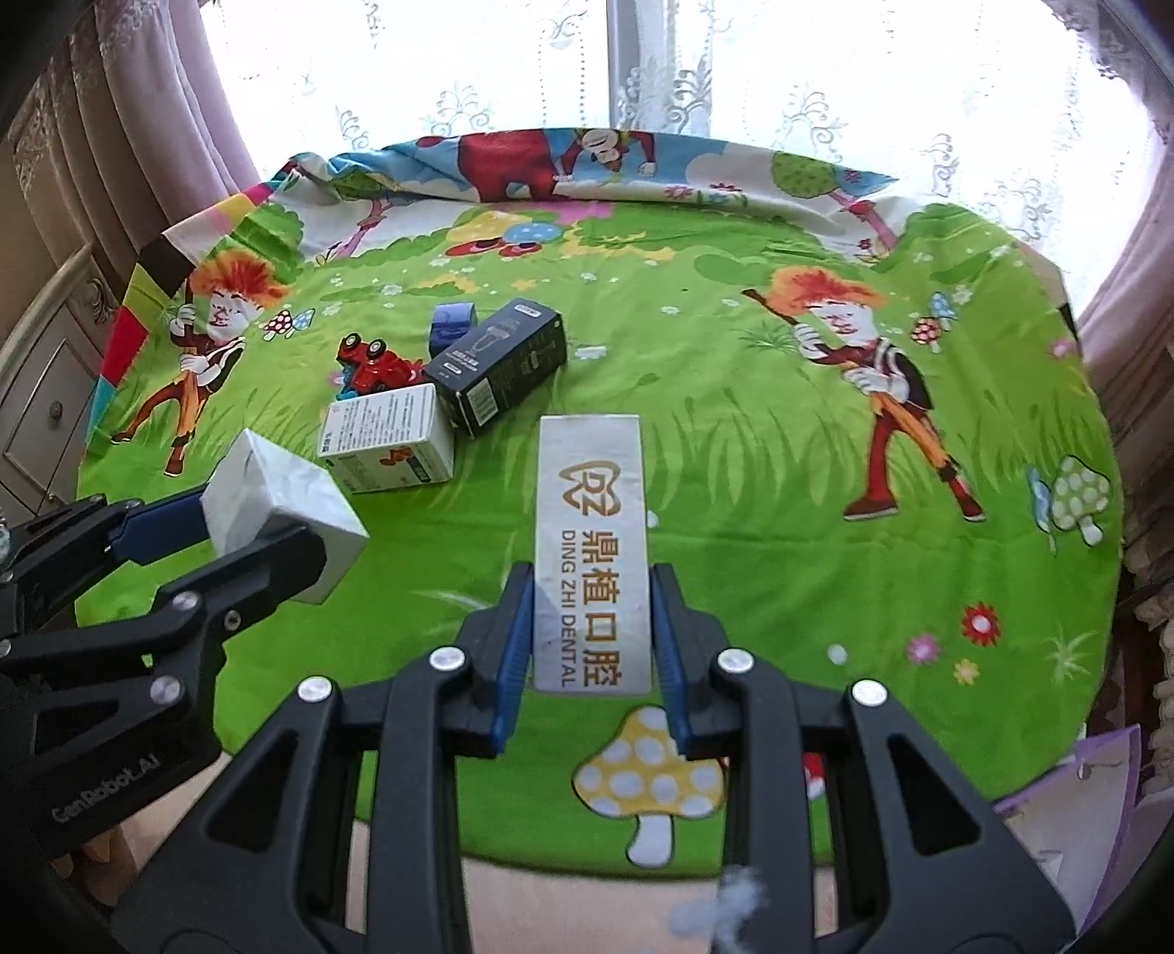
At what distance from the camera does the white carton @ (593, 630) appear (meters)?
That's 0.106 m.
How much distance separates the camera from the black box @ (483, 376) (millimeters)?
It's roughly 235 mm from the lens.
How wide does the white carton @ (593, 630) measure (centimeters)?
It measures about 2.9 cm.
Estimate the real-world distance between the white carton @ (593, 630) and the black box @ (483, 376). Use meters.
Approximately 0.166 m.
